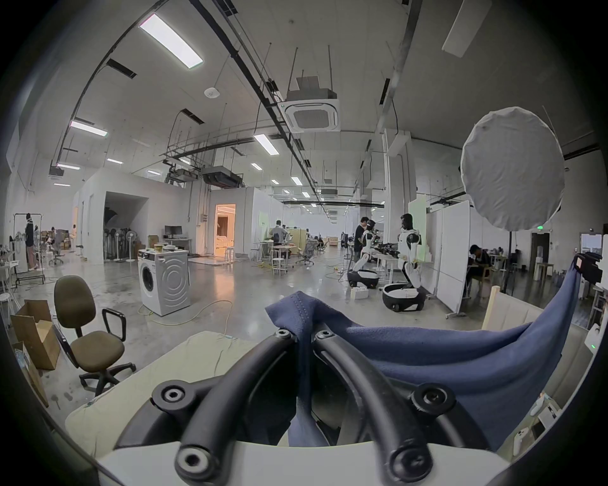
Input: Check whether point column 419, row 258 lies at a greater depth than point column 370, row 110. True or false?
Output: False.
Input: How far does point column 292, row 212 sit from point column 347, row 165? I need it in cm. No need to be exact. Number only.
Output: 340
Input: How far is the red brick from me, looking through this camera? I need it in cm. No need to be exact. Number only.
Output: Not visible.
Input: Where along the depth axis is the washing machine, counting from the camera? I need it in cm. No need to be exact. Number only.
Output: 183
